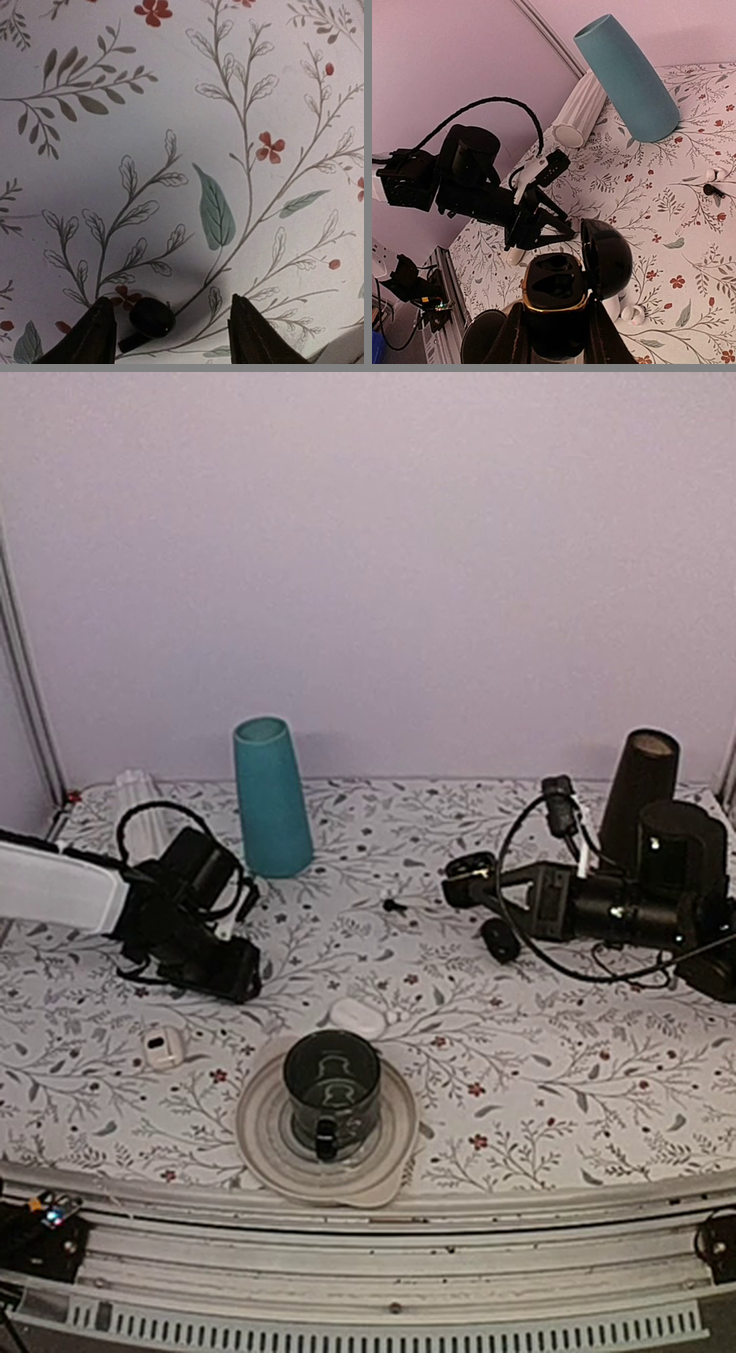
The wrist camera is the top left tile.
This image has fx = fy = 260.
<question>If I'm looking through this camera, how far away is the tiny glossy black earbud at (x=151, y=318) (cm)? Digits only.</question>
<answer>9.4</answer>
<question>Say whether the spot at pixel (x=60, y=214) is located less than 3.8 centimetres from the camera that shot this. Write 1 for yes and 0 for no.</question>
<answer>0</answer>
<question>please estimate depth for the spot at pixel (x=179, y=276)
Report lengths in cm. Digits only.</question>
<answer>10.1</answer>
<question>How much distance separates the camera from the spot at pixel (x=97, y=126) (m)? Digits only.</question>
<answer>0.095</answer>
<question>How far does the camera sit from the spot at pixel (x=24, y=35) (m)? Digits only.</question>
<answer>0.089</answer>
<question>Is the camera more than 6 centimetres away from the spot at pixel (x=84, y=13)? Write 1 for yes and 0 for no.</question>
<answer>1</answer>
